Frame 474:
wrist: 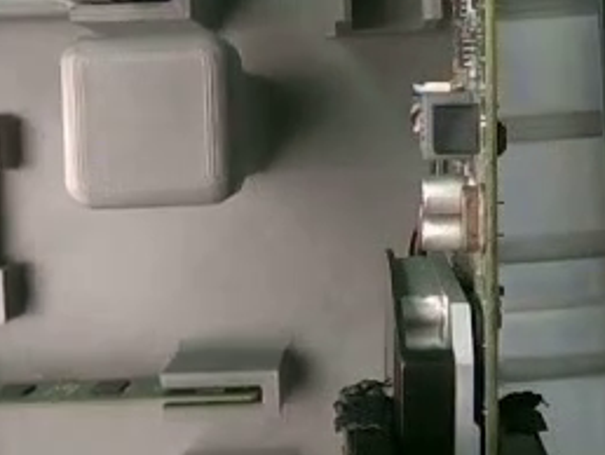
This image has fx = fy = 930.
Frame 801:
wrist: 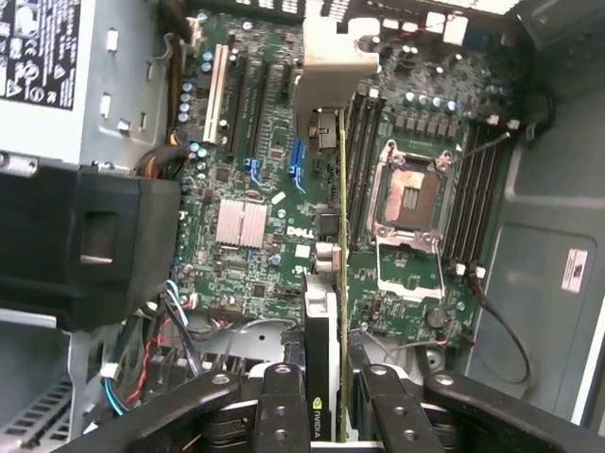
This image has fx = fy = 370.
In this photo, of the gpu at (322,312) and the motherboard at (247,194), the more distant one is the motherboard.
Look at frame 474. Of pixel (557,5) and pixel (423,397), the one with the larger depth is pixel (557,5).
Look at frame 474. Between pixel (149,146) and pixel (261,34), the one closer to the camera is pixel (149,146).
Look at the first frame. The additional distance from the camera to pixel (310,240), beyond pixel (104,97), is 5.6 inches.
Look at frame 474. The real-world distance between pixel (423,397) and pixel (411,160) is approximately 6.6 inches.
